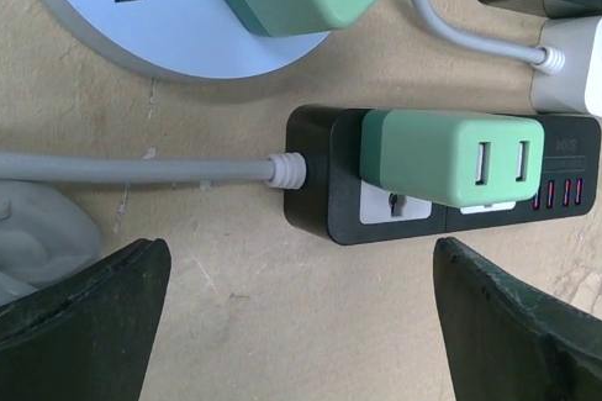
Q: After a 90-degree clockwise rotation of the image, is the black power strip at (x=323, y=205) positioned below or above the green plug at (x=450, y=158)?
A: above
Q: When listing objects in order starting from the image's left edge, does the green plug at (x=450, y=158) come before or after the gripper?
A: after
